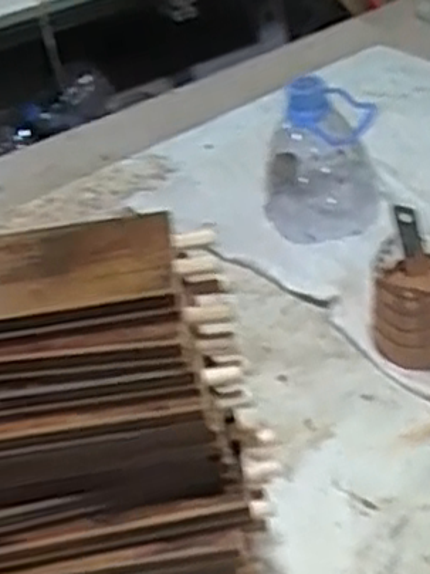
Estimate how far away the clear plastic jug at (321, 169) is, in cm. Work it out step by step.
Endpoints: (315, 74), (315, 243)
Real span ≈ 14.1 cm
Apparent span = 243 - 74 = 169 px
Focal length ≈ 910 px
Distance = focal length * real span / apparent span = 910 * 14.1 / 169 = 75.9 cm
